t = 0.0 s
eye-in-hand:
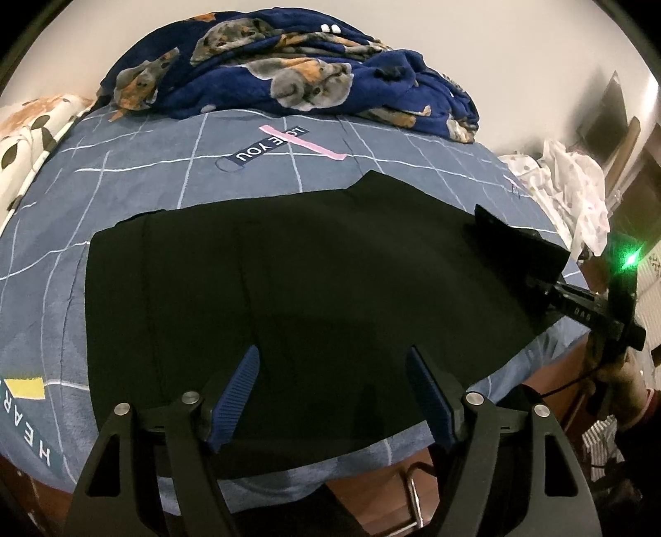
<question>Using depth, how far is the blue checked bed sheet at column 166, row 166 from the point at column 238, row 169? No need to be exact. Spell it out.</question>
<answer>Nine centimetres.</answer>
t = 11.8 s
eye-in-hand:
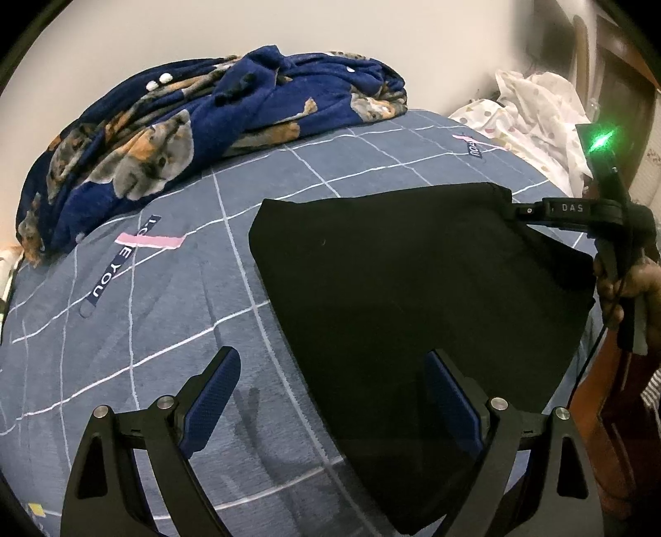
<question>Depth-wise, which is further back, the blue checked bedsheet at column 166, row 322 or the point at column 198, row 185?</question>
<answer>The point at column 198, row 185.</answer>
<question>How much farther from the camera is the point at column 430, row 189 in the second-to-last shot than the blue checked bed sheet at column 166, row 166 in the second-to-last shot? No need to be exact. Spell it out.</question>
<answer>Eleven centimetres.</answer>
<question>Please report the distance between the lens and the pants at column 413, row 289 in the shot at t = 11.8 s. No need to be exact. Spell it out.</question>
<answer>Sixteen centimetres.</answer>
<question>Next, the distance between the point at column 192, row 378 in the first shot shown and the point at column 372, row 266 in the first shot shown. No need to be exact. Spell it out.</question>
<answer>Fifteen centimetres.</answer>
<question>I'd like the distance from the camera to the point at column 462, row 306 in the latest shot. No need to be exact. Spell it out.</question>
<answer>Sixteen centimetres.</answer>
